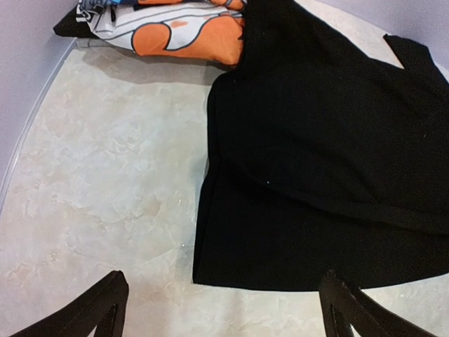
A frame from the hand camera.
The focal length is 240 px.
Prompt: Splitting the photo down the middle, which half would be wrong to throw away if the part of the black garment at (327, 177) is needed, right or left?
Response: Right

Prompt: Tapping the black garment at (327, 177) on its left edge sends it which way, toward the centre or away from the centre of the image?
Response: Away from the centre

